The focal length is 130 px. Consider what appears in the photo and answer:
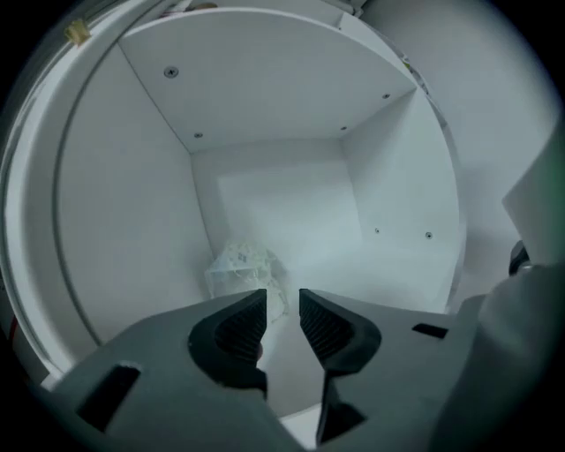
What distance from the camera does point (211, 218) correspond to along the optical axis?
24.3 cm

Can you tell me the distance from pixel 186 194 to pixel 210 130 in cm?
11.8

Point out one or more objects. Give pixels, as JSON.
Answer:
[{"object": "pack", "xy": [242, 268]}]

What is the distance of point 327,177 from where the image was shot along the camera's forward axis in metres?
0.315

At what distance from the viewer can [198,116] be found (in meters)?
0.140

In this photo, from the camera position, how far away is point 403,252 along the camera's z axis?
0.242 meters

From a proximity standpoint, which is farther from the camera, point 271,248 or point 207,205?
point 271,248

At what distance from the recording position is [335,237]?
1.083 ft

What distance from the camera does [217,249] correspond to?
24.9 centimetres

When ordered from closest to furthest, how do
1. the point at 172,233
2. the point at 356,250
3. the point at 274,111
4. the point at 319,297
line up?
1. the point at 319,297
2. the point at 172,233
3. the point at 274,111
4. the point at 356,250

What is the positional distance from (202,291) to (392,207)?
1.270 ft

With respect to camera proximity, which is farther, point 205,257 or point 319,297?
point 205,257

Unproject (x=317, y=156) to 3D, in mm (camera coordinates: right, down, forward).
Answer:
(87, -173, 303)

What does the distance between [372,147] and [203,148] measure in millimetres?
370

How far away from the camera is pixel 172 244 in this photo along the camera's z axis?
0.364 feet

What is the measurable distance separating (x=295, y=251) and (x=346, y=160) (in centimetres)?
28.6

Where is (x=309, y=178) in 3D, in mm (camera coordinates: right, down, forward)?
(64, -112, 300)

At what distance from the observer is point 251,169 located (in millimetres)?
260
